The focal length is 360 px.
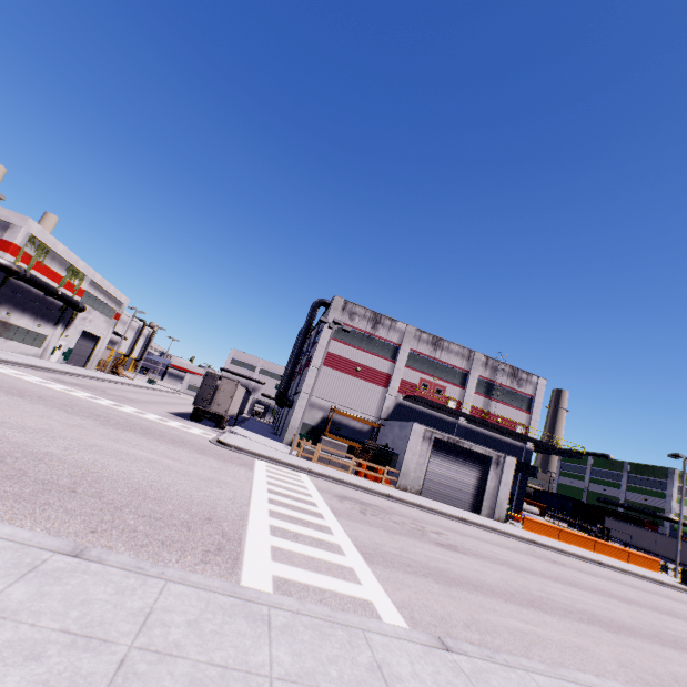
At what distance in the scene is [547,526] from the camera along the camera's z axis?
1074 inches

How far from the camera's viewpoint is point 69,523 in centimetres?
552

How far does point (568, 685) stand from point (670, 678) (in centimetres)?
484

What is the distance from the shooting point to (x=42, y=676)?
2.59 metres

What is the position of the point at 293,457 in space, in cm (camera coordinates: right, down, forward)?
(-324, 753, 2309)

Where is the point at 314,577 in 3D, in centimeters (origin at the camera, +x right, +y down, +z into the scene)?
(-53, 435, 653)

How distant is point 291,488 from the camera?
14.1 m

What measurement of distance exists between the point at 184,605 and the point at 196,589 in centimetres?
40

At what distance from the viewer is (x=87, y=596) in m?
3.59

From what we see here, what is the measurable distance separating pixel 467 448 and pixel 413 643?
24.2 meters

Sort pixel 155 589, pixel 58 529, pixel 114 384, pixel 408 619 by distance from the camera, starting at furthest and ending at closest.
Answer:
pixel 114 384, pixel 408 619, pixel 58 529, pixel 155 589

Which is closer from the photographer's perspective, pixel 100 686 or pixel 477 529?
pixel 100 686

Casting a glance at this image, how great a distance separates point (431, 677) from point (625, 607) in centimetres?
1393

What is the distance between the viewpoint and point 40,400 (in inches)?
593

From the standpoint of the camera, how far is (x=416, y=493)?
25651mm

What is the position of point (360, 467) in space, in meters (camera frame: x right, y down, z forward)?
(1.21, 9.03, 25.48)

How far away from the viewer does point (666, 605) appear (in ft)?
53.4

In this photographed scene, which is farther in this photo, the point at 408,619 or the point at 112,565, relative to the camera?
the point at 408,619

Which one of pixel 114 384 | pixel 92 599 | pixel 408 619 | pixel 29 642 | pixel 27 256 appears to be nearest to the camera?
pixel 29 642

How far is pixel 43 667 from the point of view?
266 cm

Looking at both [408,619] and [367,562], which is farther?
[367,562]

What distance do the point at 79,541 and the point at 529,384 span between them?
135 ft

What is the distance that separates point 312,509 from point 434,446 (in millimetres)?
17278
